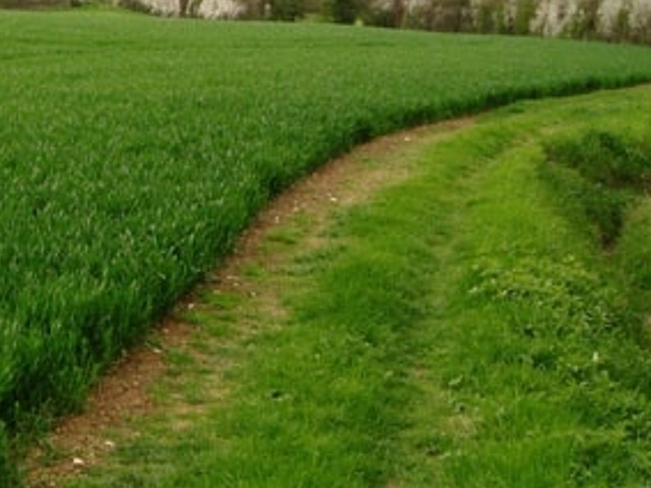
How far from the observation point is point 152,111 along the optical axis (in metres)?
16.5

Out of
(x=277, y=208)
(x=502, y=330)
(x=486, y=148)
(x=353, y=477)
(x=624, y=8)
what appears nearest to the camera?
(x=353, y=477)

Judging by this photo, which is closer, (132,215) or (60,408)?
(60,408)

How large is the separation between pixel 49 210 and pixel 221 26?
1620 inches

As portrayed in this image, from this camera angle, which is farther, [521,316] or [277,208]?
[277,208]

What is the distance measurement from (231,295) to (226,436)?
9.56 feet

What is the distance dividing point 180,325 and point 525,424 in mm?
2805

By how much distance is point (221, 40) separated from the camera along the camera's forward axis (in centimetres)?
3920

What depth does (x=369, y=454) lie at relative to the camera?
20.6ft

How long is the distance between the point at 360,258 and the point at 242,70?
1604cm

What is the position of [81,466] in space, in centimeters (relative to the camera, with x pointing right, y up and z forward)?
(-138, -126, 575)

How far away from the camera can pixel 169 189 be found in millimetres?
10890

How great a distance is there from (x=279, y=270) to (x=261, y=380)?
9.91 feet

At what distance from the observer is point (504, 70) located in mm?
31593

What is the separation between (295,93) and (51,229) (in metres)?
12.1

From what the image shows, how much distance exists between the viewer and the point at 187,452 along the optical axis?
6058 mm

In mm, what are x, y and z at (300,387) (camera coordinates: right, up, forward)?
(-186, -964, 7051)

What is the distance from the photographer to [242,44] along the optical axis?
37.6m

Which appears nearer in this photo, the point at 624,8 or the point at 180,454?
the point at 180,454

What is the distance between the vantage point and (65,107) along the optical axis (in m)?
16.8

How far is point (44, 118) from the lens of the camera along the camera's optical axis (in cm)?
1522

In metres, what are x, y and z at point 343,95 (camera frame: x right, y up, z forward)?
(0.37, 3.03, 20.79)

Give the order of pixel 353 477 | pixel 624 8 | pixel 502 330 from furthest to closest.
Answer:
pixel 624 8
pixel 502 330
pixel 353 477
